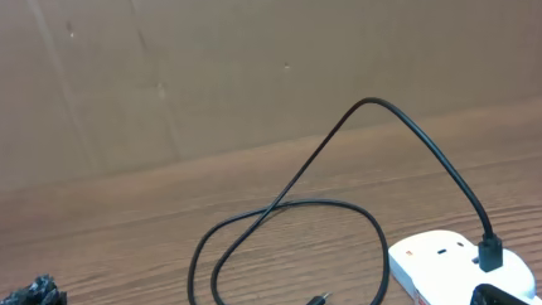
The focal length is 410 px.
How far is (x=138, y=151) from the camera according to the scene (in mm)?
652

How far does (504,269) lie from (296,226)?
0.714 feet

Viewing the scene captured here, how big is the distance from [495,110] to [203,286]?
1.547ft

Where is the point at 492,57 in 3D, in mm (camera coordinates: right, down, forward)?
(315, -136, 579)

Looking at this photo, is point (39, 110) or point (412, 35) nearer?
point (412, 35)

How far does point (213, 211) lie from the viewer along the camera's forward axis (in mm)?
493

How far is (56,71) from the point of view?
0.60m

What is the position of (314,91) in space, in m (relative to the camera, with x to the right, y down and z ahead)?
(0.064, -0.090, 0.604)

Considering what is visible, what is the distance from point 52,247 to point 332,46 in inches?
17.69

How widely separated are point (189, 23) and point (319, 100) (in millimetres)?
215

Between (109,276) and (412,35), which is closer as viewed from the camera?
(109,276)

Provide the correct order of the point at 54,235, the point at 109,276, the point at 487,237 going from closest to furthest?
the point at 487,237 → the point at 109,276 → the point at 54,235

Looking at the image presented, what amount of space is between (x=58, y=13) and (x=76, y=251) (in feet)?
1.09

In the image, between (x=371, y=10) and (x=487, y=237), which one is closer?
(x=487, y=237)

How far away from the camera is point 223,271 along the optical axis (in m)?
0.39

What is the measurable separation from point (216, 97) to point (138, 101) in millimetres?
120

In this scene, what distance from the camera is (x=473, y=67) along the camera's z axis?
585mm

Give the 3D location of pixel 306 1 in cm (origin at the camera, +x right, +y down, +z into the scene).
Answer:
(4.9, -20.4, 55.3)

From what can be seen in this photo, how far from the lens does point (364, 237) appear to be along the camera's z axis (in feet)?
1.29

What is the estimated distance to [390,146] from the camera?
547mm

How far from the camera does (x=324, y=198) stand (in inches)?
18.47

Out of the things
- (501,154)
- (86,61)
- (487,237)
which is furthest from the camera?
(86,61)

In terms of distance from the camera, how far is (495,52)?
0.58 meters
